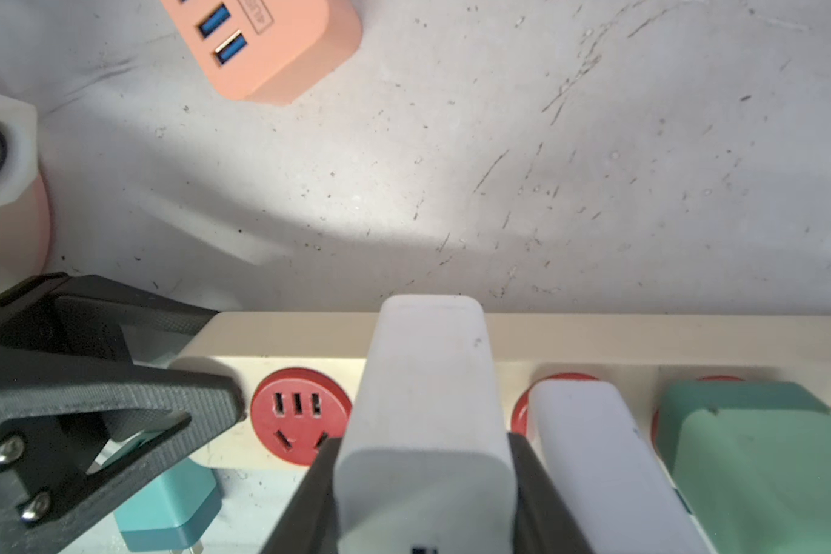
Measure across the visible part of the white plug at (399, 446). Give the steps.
True size ≈ 2.8 cm
Edge pixels: (340, 446), (508, 446)
Size in pixels = 508 - 340 = 168 px
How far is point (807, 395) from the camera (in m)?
0.116
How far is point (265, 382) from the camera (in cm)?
14.0
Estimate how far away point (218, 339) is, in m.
0.152
